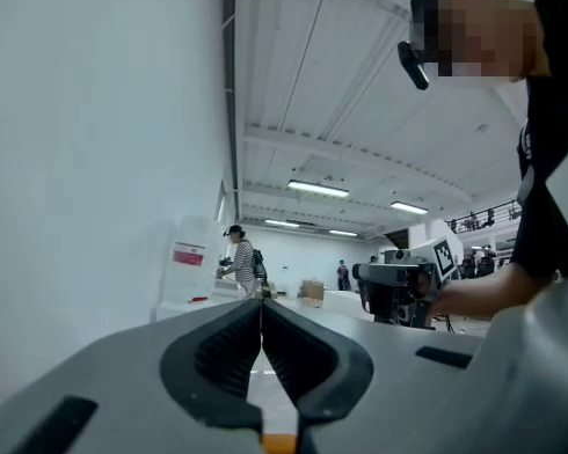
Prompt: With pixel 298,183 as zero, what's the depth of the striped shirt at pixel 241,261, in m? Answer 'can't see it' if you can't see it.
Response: -0.65 m

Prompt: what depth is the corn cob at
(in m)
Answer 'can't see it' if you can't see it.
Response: can't see it

